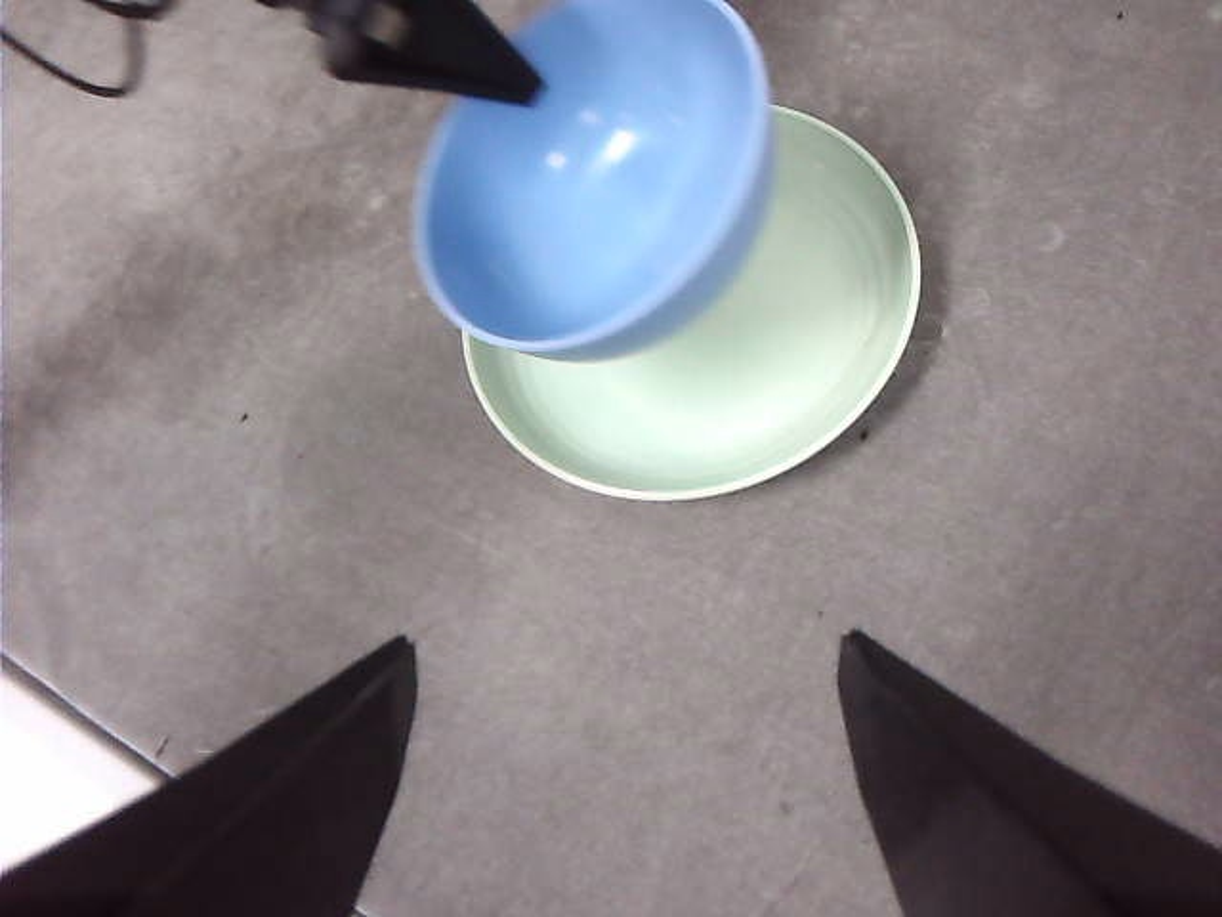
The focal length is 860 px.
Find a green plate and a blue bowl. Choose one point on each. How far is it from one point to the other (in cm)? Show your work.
Green plate: pixel (711, 411), depth ≈ 37.3 cm
Blue bowl: pixel (592, 214), depth ≈ 34.8 cm
Gap across the image ≈ 9.3 cm
Depth gap = 37.3 - 34.8 = 2.5 cm
Straight-line distance = √(gap across the image² + depth gap²) = √(9.3² + 2.5²) = 9.6 cm
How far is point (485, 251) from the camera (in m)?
0.338
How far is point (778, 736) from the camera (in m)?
0.318
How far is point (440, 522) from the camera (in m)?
0.387
